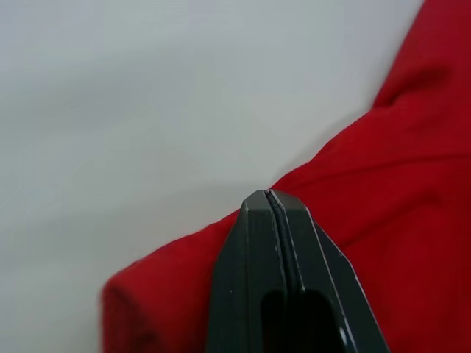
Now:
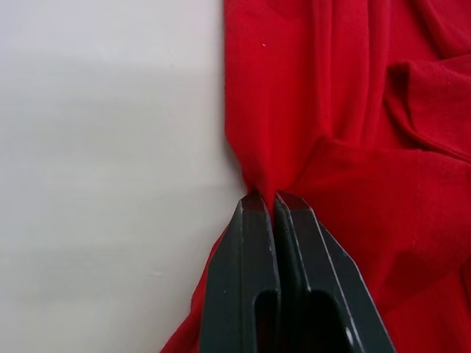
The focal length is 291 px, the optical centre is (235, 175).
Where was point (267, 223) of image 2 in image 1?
on the gripper
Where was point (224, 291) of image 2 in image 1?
on the gripper
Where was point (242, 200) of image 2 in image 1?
on the gripper
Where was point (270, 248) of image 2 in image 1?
on the gripper
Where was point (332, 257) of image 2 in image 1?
on the gripper
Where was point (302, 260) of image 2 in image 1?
on the gripper
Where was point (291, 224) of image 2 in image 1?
on the gripper
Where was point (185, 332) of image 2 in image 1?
on the gripper
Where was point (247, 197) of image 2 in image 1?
on the gripper
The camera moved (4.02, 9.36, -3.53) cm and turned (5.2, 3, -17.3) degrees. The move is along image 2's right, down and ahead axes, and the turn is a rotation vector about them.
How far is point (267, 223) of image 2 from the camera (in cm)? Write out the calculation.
Match in image 1: it moves with the camera, so can't triangulate
Depth by eye ≈ 7.0 cm
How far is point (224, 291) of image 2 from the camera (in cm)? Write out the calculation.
Match in image 1: it moves with the camera, so can't triangulate
Depth by eye ≈ 5.6 cm
